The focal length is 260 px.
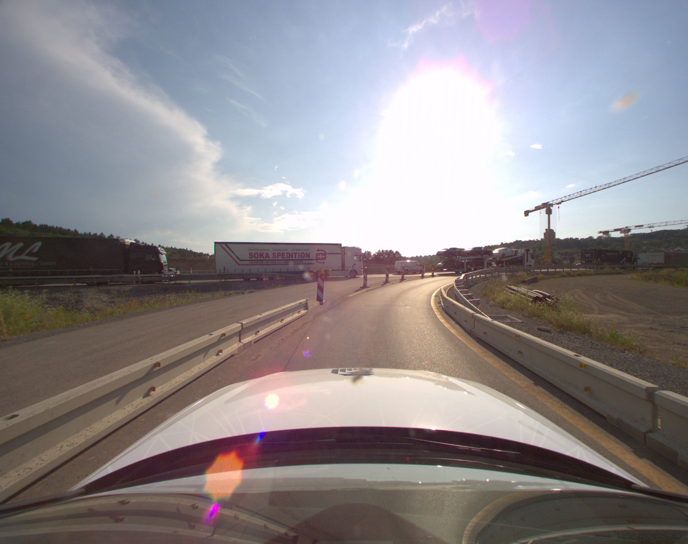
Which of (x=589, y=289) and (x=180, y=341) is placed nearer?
(x=180, y=341)

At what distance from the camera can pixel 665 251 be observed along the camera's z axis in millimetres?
61543

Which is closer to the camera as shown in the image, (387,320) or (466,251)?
(387,320)

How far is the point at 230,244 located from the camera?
86.0 ft

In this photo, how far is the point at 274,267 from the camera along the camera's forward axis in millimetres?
27865

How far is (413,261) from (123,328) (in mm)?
36559

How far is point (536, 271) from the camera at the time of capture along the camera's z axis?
36594 mm

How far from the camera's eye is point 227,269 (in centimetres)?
2616

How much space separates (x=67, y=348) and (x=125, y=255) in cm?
2384

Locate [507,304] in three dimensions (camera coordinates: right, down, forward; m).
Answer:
(6.87, 1.44, 11.12)

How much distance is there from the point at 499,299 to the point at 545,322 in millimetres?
4218

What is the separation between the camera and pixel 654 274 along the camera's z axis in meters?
40.4

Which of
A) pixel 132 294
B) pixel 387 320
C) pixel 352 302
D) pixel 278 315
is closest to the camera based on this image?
pixel 278 315

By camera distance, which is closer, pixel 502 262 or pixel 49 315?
pixel 49 315

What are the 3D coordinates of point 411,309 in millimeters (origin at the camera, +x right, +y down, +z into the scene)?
(2497, 1517, 10217)

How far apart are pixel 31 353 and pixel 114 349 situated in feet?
4.27

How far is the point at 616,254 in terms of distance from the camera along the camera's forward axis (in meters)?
53.8

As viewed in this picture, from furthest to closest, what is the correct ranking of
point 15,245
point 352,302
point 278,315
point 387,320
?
point 15,245 > point 352,302 > point 387,320 > point 278,315

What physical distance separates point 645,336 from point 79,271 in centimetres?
3478

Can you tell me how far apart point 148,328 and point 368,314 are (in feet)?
20.2

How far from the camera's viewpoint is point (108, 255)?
22.6 meters

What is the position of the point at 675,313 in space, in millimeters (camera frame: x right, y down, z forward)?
(15510, 2031, 12215)

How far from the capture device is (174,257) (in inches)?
1835
